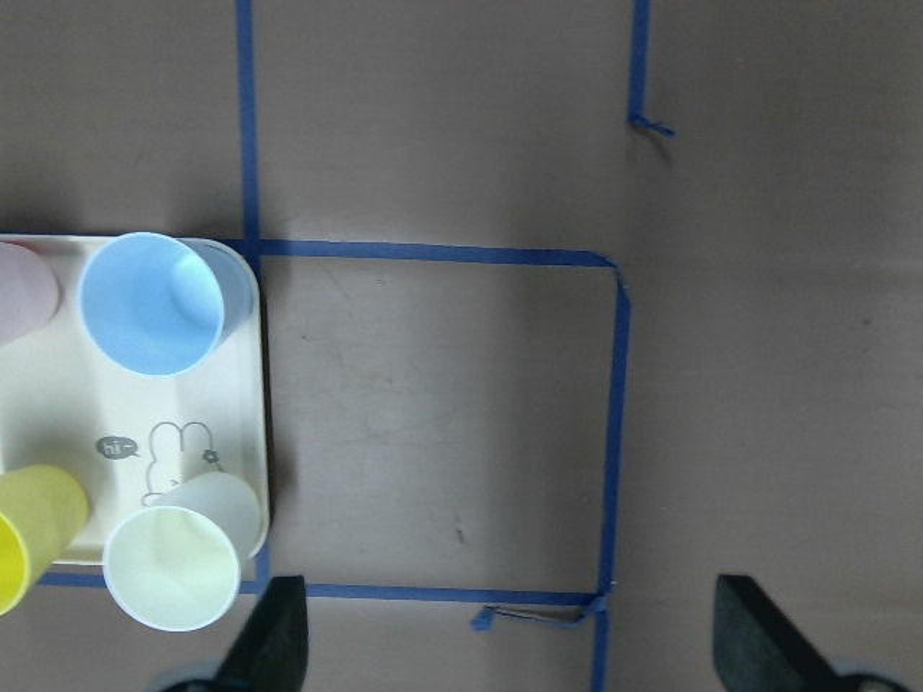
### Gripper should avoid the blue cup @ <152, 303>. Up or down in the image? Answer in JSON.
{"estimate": "down"}

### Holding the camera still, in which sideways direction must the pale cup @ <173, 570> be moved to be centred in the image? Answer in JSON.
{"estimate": "right"}

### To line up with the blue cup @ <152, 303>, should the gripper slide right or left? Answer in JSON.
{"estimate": "left"}

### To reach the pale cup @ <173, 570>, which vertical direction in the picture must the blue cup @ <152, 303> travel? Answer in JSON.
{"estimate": "down"}

